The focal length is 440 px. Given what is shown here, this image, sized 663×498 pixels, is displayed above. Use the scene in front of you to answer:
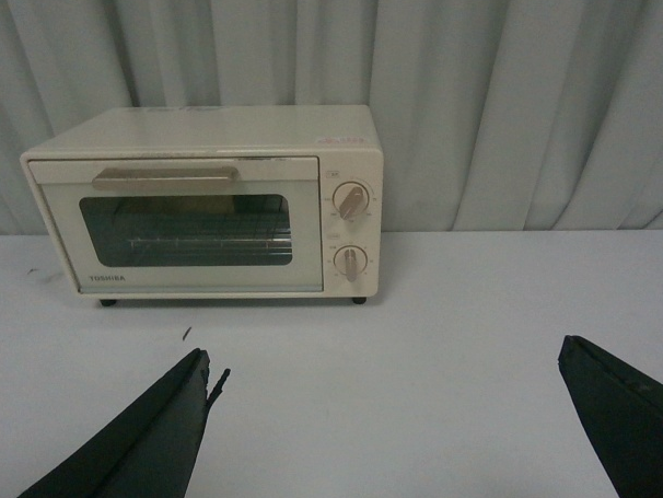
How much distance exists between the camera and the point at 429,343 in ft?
1.59

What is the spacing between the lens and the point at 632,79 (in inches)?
21.98

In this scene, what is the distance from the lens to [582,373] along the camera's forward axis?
9.2 cm

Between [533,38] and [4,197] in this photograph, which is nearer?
[533,38]

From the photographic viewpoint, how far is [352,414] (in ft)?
1.30

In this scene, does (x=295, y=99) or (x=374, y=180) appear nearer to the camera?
(x=374, y=180)

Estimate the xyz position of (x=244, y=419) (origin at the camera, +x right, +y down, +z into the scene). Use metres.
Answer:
(-0.079, 0.155, 0.392)

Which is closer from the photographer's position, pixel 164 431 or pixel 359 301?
pixel 164 431

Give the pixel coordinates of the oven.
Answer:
(206, 199)

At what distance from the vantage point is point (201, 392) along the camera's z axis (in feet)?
0.32

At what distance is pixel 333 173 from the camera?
1.392 feet

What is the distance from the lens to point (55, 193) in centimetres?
43.6

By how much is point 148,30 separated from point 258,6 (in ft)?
0.48

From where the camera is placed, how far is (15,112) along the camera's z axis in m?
0.59

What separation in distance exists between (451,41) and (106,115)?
0.45 meters

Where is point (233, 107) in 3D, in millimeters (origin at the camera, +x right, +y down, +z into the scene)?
(-130, -188, 580)

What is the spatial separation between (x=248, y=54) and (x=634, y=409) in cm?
56.9

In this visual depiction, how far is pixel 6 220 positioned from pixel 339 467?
652 mm
